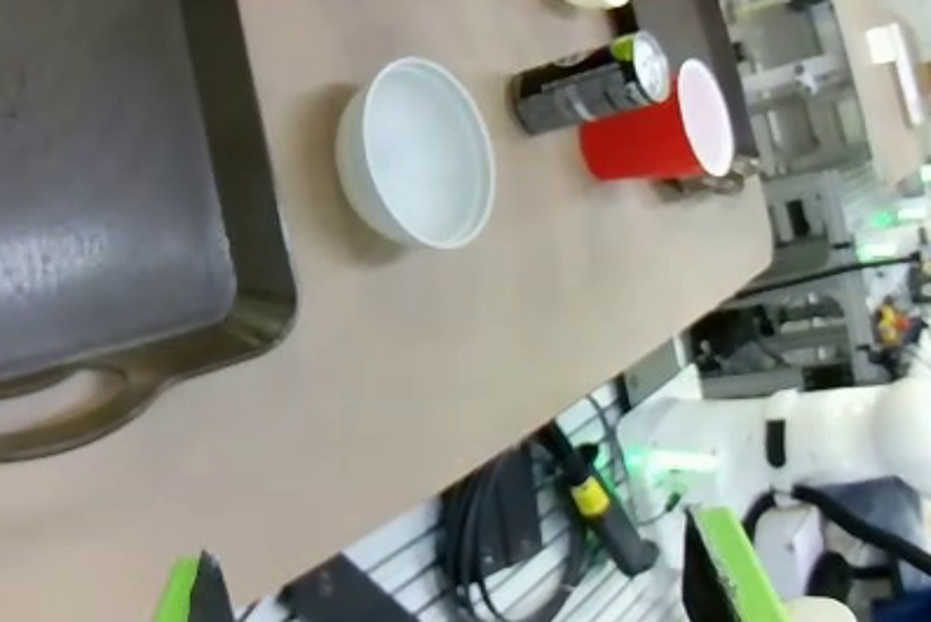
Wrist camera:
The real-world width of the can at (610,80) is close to 4.5 cm.
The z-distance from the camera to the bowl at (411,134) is 53.2 cm.
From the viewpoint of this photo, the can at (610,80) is 55.8 cm away.
